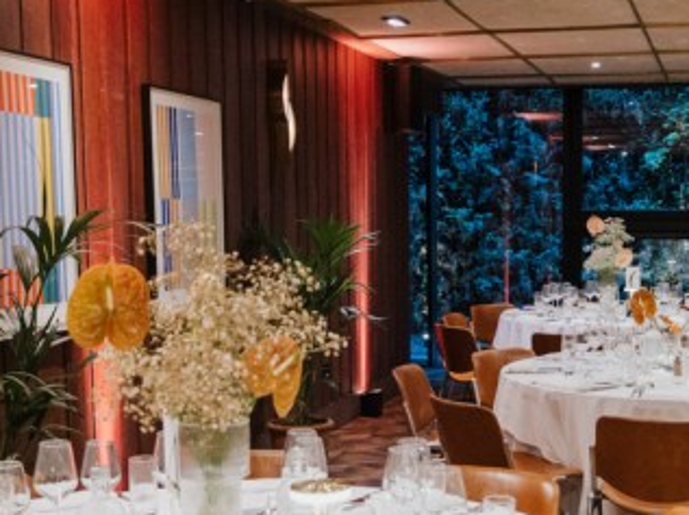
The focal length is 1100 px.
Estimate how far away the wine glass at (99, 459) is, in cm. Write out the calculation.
Opposite edges: (91, 438), (91, 489)
Actual size ≈ 12.3 cm
Size in the image = 489 - 438 = 51 px
Distance from the camera = focal length × actual size / size in the image = 1100 × 12.3 / 51 = 265.3 cm
